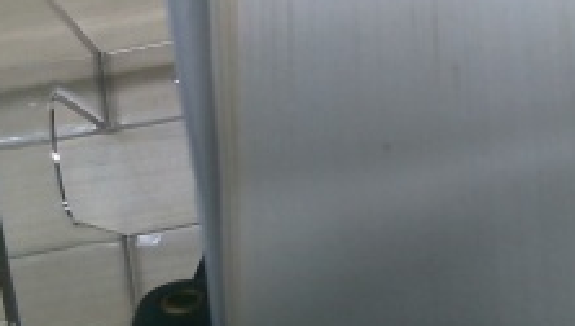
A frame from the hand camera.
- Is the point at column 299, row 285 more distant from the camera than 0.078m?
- nope
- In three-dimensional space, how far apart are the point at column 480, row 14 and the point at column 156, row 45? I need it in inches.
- Estimated: 10.4in.
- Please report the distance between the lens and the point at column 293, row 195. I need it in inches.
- 2.4in, roughly.
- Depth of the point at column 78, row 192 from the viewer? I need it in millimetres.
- The depth is 290mm.
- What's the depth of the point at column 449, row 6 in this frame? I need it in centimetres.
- Its depth is about 6.0cm.
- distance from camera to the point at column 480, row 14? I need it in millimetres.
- 60mm from the camera.
